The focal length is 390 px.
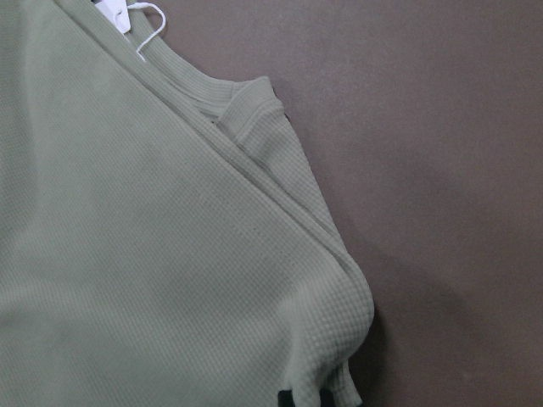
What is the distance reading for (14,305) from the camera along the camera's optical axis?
0.741 feet

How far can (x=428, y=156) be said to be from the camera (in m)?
0.177

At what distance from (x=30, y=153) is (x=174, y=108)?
110 mm

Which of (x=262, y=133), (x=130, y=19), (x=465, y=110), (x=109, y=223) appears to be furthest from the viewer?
(x=130, y=19)

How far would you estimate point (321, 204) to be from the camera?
0.603 ft

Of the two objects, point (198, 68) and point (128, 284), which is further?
point (198, 68)

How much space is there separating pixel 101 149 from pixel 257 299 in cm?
13.7

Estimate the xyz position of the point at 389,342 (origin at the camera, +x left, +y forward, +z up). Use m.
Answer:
(-0.048, 0.161, -0.058)

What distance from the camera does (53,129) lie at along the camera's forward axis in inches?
10.17

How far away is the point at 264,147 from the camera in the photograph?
200 millimetres

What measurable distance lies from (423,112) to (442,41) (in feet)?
0.127

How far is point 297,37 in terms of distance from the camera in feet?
0.716

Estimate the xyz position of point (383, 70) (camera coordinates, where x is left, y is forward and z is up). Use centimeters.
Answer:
(-5.5, 19.5, 6.5)

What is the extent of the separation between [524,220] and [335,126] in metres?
0.092

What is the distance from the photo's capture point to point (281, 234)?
18.4 centimetres

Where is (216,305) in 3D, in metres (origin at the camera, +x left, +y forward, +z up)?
(0.027, 0.186, -0.049)

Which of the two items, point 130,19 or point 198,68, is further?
point 130,19

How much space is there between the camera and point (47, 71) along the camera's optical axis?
0.906 ft

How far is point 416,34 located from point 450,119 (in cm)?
5.0

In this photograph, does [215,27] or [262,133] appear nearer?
[262,133]

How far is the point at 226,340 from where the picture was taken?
0.581 feet

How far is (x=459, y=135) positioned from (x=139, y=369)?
185 millimetres

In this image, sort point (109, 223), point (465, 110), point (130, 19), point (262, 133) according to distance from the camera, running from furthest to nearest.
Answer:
point (130, 19) → point (109, 223) → point (262, 133) → point (465, 110)
